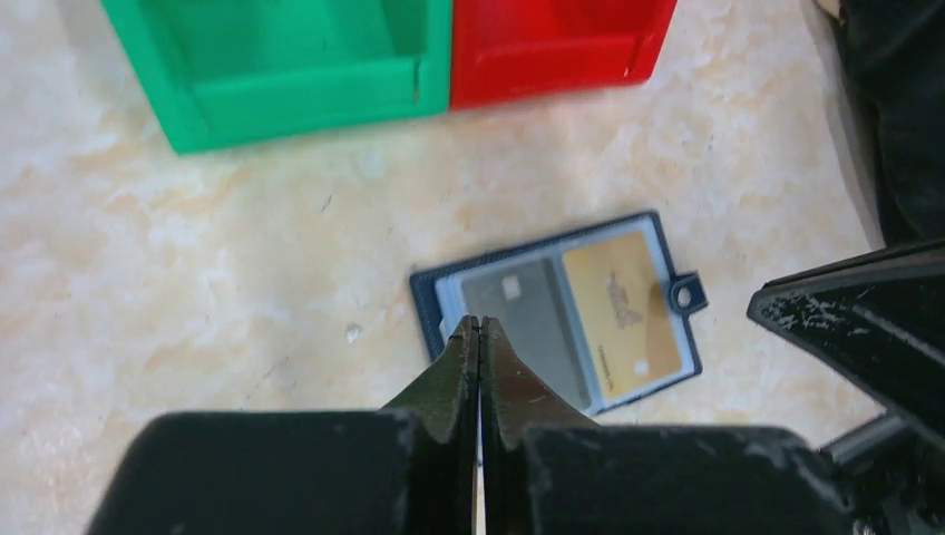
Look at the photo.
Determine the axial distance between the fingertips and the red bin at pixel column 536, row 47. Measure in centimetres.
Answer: 14.8
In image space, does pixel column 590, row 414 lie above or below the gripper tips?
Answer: below
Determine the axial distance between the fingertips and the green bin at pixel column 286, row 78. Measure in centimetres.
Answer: 10.1
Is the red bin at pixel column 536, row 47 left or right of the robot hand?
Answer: right
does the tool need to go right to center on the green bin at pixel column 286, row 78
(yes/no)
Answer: no
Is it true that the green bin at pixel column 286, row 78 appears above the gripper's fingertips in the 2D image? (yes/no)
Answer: yes
